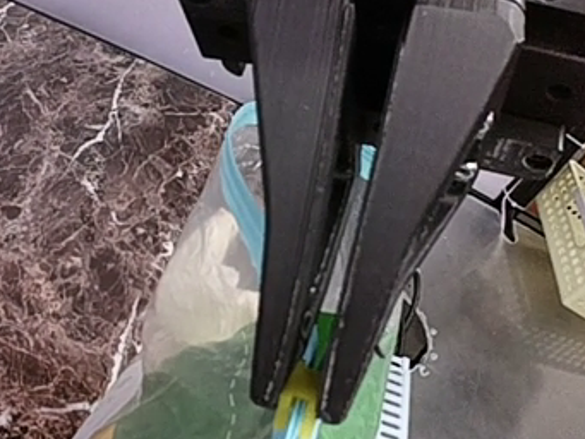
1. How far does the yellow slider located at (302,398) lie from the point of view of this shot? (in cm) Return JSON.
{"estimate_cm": 10.7}
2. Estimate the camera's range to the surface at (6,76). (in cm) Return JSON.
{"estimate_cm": 52.9}
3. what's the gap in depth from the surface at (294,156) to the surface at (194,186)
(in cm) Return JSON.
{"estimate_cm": 45.0}
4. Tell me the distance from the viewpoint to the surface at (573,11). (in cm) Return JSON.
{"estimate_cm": 10.7}
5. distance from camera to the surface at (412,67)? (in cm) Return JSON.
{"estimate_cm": 9.7}
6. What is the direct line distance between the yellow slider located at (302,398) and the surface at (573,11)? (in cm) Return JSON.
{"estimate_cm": 9.4}
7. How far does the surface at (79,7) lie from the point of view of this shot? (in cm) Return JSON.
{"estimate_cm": 68.3}
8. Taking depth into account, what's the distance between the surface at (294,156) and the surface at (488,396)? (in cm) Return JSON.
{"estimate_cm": 51.3}
